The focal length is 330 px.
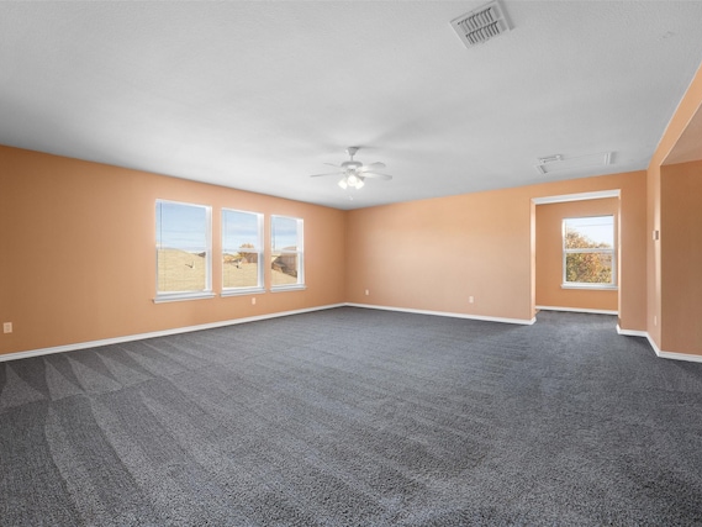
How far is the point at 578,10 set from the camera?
1890 mm

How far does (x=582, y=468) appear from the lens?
75.3 inches

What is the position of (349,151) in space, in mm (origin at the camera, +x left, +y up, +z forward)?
(25, 1324, 3921)

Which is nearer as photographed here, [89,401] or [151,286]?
[89,401]

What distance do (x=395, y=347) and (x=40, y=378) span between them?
3.88 meters

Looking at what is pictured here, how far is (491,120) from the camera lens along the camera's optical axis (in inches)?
130

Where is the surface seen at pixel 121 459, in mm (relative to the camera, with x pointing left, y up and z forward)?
(1340, -1142, 1863)

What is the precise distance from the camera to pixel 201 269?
556cm

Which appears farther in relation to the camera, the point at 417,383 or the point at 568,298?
the point at 568,298

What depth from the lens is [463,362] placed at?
3849 millimetres

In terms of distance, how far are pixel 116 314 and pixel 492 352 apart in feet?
16.6

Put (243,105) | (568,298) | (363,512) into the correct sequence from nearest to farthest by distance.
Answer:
(363,512), (243,105), (568,298)

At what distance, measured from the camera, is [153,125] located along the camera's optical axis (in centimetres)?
319

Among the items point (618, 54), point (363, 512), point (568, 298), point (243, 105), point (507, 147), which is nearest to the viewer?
point (363, 512)

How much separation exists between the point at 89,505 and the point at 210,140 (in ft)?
10.8

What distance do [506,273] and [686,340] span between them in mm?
2595

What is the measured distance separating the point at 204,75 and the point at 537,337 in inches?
210

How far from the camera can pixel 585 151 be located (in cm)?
431

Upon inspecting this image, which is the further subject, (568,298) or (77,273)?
(568,298)

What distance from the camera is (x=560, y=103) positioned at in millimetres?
2987

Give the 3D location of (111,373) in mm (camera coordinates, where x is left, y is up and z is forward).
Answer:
(2462, -1126, 3277)

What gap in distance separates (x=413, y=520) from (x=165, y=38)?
115 inches

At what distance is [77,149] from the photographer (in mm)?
3801
